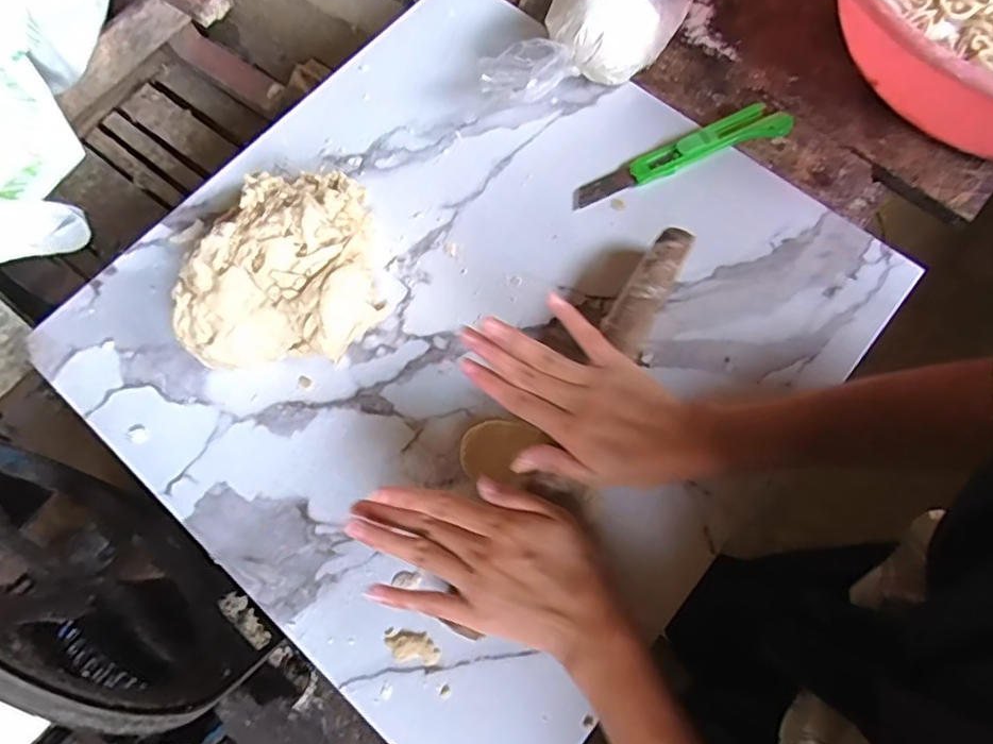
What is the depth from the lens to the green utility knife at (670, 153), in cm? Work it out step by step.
Edge pixels: (573, 193), (791, 114)
Physical size across the view ≈ 19.0 cm
Size in pixels = √((791 − 573)² + (193 − 114)²) = 232 px
Focal length ≈ 600 px
Distance = focal length × physical size / size in pixels = 600 × 19.0 / 232 = 49.1 cm
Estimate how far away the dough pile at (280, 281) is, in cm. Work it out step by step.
Edge pixels: (173, 287), (386, 285)
Physical size across the view ≈ 15.8 cm
Size in pixels = √((386 − 173)² + (287 − 285)²) = 213 px
Distance = focal length × physical size / size in pixels = 600 × 15.8 / 213 = 44.5 cm
